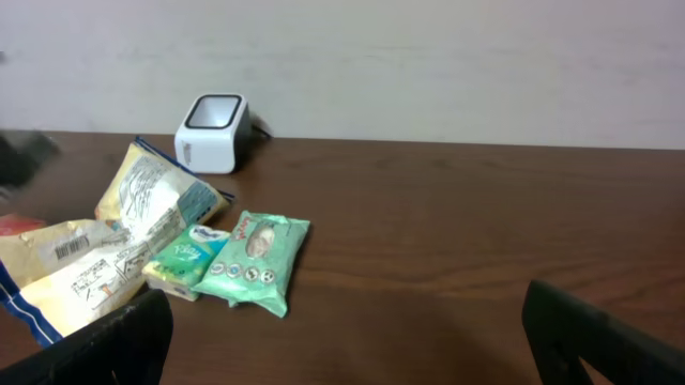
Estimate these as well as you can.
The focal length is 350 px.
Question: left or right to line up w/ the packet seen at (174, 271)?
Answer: left

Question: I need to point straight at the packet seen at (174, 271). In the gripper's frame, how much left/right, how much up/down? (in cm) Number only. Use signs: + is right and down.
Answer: -14.3, 11.6

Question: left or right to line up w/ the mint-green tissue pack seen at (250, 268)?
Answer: left

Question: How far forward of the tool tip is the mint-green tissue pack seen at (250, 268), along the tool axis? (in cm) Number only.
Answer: 17.3

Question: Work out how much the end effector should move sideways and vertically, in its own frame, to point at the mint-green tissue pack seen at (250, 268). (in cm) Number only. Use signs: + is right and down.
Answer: -7.8, 11.5

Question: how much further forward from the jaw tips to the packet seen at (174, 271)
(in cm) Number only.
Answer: 17.1

